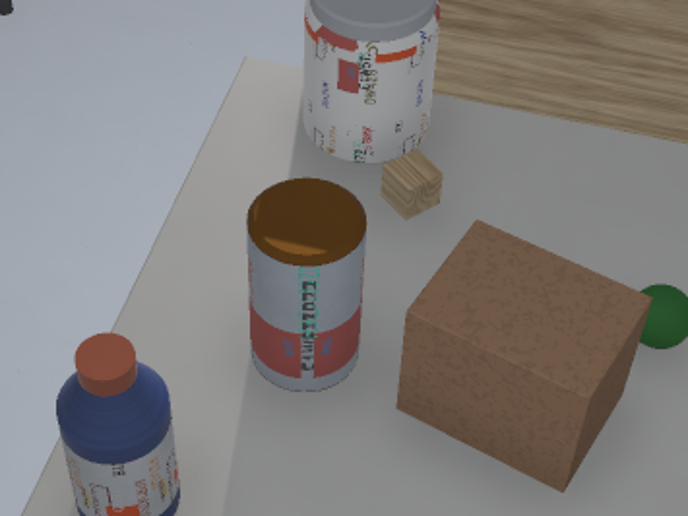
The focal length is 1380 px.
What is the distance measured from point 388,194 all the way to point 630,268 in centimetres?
16.6

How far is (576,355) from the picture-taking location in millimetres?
737

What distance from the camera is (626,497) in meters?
0.786

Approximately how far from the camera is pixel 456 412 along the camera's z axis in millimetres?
791

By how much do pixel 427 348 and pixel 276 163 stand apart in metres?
0.242

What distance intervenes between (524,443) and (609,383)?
0.059 meters

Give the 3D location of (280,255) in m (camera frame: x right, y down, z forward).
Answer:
(-0.034, -0.002, 0.741)

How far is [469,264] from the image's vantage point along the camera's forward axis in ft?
2.552

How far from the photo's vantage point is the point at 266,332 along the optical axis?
2.607ft

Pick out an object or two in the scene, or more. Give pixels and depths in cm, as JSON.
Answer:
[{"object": "bottle", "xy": [119, 441], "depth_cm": 68.9}, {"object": "cube", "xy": [411, 185], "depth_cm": 90.8}, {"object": "jar", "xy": [369, 55], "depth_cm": 88.3}]

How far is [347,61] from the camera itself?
2.919 feet

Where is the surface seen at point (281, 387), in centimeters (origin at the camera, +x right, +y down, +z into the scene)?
(-3.7, 7.7, 82.4)

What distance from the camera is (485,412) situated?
2.544 feet

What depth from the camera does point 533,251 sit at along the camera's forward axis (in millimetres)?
786

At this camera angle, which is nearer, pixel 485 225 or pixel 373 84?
pixel 485 225

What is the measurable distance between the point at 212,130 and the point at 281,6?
1.463 m
